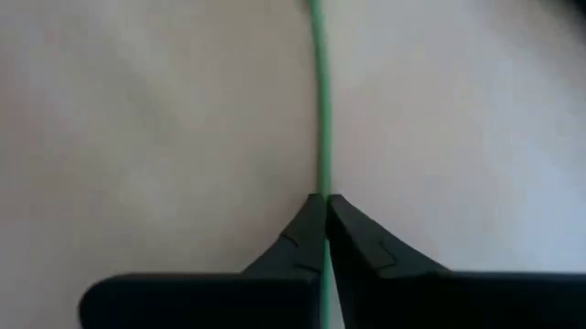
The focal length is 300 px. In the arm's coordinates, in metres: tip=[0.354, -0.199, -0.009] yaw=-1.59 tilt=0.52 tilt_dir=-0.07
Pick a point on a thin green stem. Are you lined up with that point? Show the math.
Thin green stem: at (320, 110)
Going straight down, the gripper lands at: (320, 211)
Error right in the picture ≈ 0.000 m
Error up in the picture ≈ 0.037 m
Picture right, in the arm's axes = (cos(yaw), sin(yaw)) = (cos(-1.59), sin(-1.59)) = (-0.019, -1.000)
Picture up, in the arm's axes = (-sin(yaw), cos(yaw)) = (1.000, -0.019)
Move = error right * picture right + error up * picture up = 0.000 * (-0.019, -1.000) + 0.037 * (1.000, -0.019) = (0.037, -0.001) m
New position = tip + move = (0.354, -0.199) + (0.037, -0.001) = (0.391, -0.200) m
Distance to move = sqrt(0.037^2 + (-0.001)^2) = 0.037 m
Lined up (within 0.02 m)? 0.037 >= 0.02, so no
